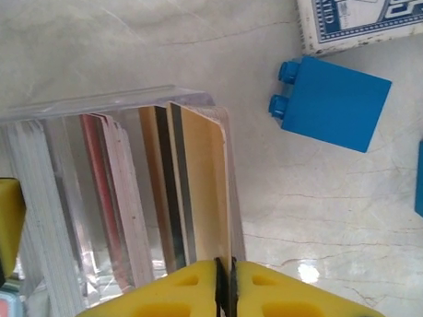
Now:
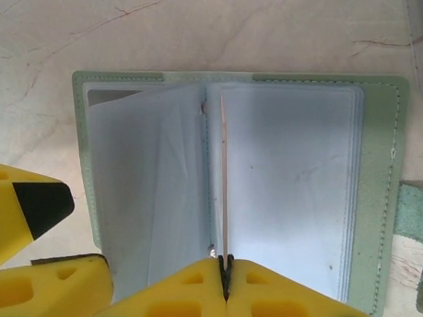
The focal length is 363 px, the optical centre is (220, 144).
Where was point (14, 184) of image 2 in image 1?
moved
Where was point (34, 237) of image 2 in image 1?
moved
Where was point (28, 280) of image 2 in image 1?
moved
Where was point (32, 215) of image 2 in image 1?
moved
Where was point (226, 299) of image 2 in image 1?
on the gripper
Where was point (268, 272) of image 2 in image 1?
on the gripper
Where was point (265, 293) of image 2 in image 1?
on the gripper
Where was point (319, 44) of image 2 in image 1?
out of view
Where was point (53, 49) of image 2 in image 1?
out of view
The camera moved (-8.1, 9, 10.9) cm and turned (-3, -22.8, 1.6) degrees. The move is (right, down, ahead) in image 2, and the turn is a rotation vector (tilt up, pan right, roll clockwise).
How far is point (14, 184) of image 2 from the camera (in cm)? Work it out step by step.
Match in image 1: it moved, so can't triangulate
Depth by eye: about 14.3 cm
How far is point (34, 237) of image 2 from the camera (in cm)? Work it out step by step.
Match in image 1: it moved, so can't triangulate
Depth by eye: about 15.4 cm
